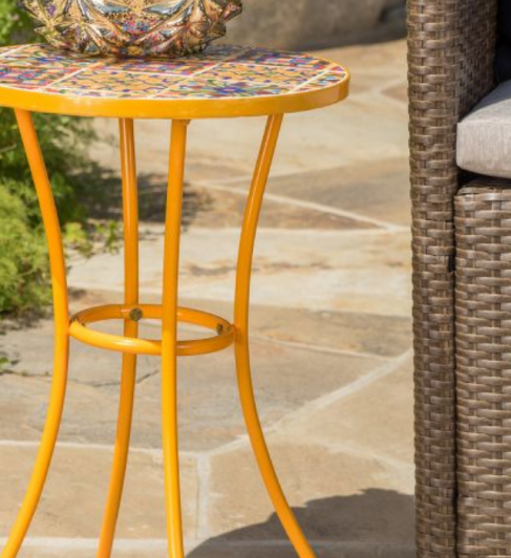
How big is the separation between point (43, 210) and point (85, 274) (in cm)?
317

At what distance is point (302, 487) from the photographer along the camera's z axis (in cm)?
518

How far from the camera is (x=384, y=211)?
27.5ft

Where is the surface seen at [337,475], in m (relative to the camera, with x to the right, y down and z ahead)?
(0.14, 0.34, 5.27)

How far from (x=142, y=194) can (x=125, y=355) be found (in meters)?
4.19

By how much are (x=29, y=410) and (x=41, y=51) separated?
1685 millimetres

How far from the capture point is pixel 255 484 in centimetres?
521

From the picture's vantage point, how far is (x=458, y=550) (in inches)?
167

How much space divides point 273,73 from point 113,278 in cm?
329

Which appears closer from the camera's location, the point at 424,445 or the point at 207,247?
the point at 424,445

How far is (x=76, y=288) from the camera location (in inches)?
278

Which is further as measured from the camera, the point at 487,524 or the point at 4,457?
the point at 4,457

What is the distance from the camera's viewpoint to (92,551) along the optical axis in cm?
472

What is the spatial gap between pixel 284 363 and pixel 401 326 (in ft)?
1.66

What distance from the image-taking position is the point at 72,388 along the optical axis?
19.7 feet

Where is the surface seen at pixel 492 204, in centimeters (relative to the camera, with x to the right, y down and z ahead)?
(31, -10, 398)

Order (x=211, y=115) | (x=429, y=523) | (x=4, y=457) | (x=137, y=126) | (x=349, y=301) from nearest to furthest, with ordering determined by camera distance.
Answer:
(x=211, y=115) → (x=429, y=523) → (x=4, y=457) → (x=349, y=301) → (x=137, y=126)

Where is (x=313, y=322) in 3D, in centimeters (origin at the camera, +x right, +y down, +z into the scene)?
(13, 10, 671)

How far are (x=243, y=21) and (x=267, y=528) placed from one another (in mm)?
7075

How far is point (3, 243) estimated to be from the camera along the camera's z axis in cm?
688

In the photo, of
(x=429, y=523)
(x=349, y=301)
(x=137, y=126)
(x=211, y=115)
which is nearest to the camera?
(x=211, y=115)

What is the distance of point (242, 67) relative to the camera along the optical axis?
397 cm

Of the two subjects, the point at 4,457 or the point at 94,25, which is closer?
the point at 94,25
